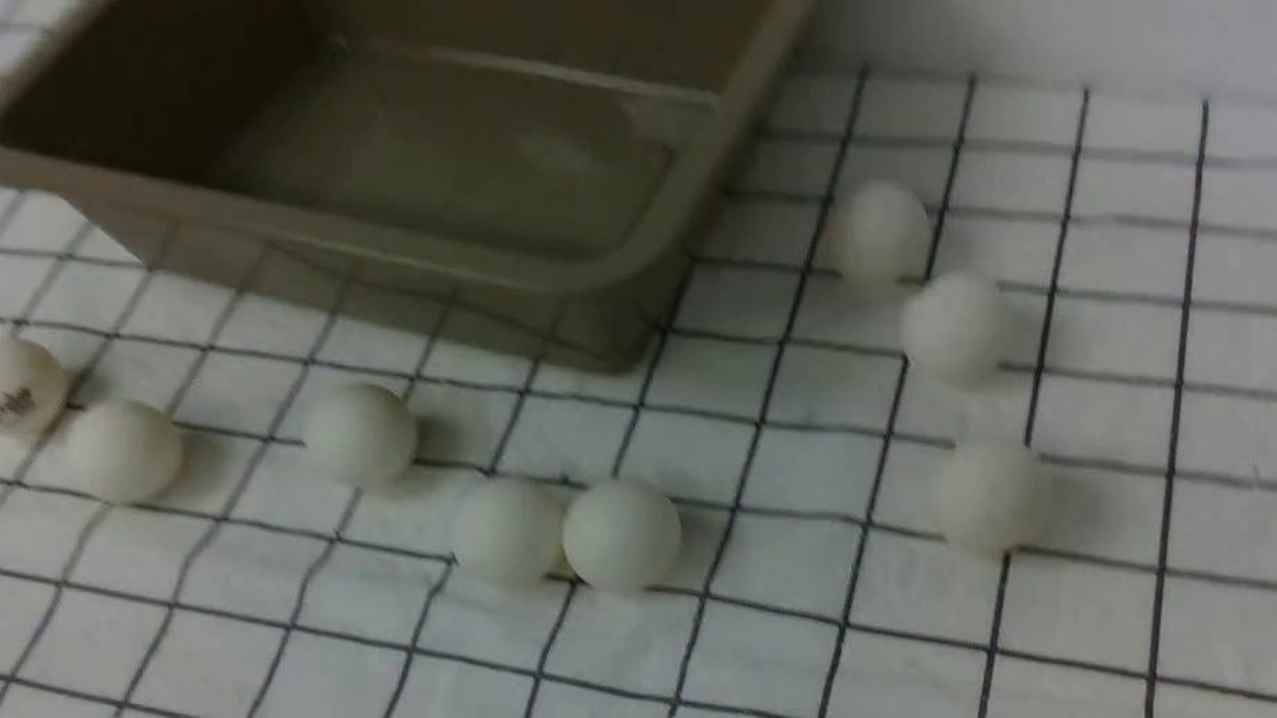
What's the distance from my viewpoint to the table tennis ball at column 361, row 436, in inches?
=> That's 17.8 in.
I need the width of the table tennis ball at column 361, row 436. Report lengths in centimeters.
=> Maybe 4.1 cm.
